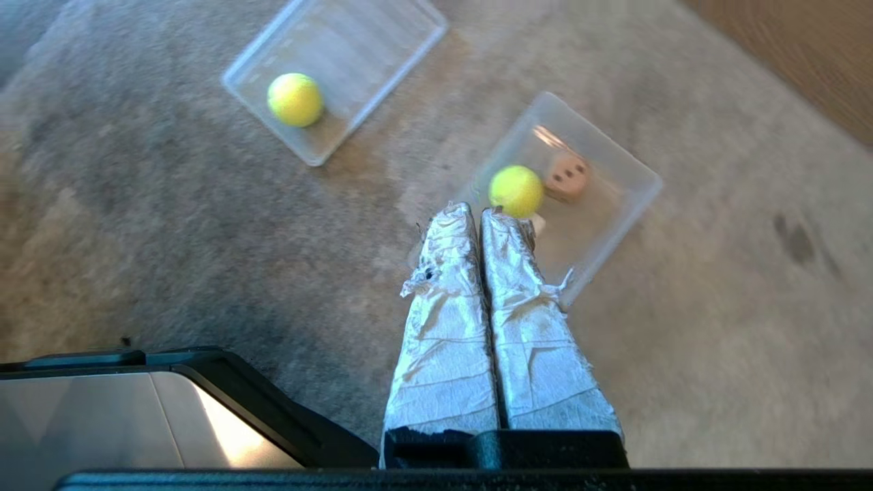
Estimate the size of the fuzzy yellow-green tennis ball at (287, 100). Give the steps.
True span ≈ 6.6 cm
Endpoints: (268, 100), (322, 100)
Span in pixels = 322 - 268 = 54 px
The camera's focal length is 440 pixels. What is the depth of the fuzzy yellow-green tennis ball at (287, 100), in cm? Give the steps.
Depth = focal length × true span / span in pixels = 440 × 6.6 / 54 = 53.8 cm
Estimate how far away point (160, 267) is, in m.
0.599
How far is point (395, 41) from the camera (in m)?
0.594
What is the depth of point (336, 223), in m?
0.592
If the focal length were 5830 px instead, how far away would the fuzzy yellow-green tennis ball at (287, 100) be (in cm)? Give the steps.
Depth = focal length × true span / span in pixels = 5830 × 6.6 / 54 = 712.6 cm
